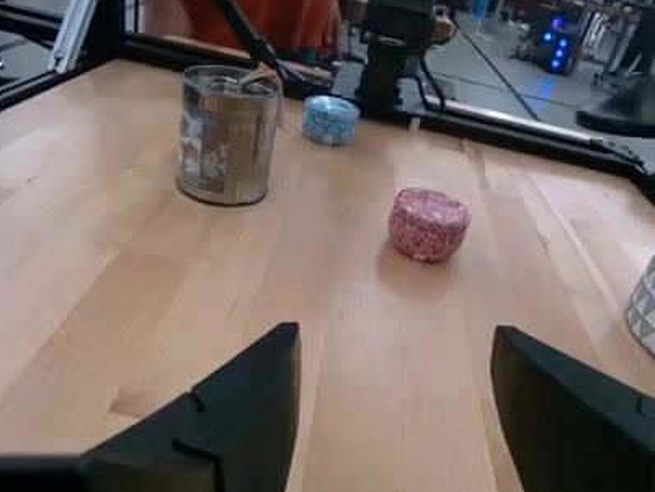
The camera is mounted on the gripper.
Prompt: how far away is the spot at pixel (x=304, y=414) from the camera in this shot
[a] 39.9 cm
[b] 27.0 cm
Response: [b]

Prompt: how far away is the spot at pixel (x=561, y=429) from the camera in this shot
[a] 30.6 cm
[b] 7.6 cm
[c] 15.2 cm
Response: [b]

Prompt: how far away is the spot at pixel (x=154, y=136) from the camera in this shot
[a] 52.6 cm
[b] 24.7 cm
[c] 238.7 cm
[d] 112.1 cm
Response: [a]

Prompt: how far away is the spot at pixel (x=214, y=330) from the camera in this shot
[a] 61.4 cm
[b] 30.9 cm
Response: [b]

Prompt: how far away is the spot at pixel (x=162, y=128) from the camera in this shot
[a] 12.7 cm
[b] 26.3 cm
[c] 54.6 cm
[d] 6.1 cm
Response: [c]

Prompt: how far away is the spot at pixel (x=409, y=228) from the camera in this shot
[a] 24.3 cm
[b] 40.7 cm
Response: [b]

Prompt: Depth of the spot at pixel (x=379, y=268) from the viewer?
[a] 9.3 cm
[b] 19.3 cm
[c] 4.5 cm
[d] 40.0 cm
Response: [d]

